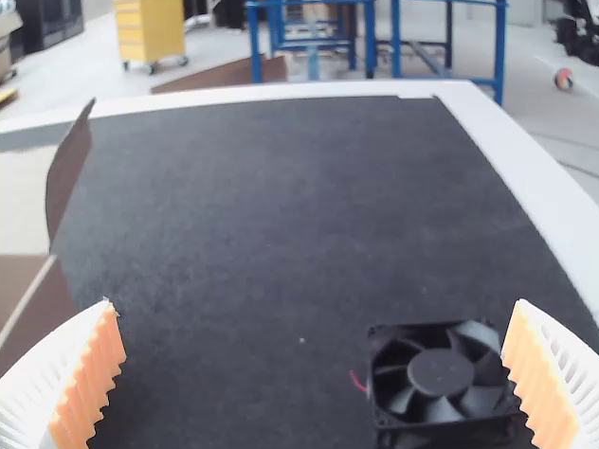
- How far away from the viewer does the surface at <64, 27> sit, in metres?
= 6.13
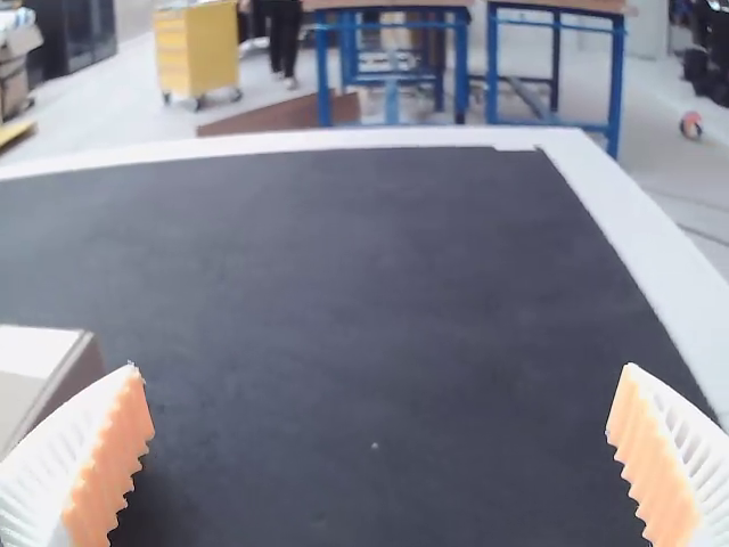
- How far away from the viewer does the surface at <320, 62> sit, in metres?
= 2.70
